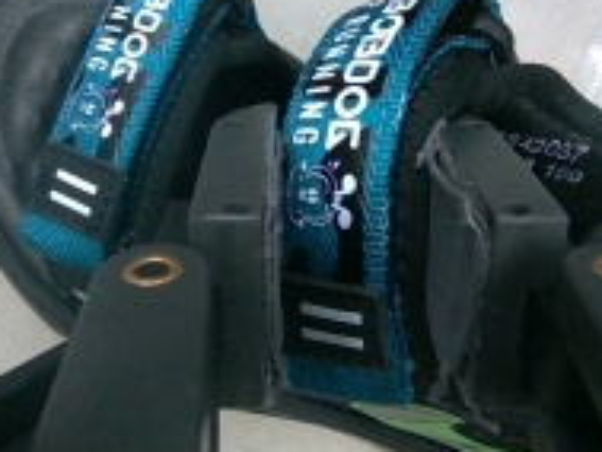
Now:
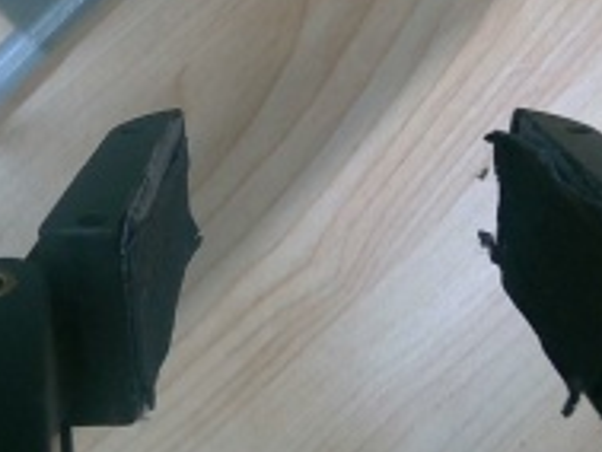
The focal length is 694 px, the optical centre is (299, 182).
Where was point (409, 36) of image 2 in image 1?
out of view
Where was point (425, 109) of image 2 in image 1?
out of view
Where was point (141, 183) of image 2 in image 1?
on the gripper
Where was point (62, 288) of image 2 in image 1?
on the gripper
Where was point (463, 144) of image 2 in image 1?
out of view
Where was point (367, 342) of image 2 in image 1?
out of view
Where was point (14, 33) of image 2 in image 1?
out of view
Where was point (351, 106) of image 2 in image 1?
out of view
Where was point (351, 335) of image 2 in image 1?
out of view
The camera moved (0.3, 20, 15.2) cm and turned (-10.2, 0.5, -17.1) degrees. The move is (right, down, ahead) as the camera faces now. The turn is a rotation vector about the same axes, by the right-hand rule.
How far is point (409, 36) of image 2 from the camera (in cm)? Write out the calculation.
Same point in image 1: out of view, so can't triangulate
Depth ≈ 21.1 cm
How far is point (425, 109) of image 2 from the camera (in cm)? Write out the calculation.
Same point in image 1: out of view, so can't triangulate
Depth ≈ 21.0 cm
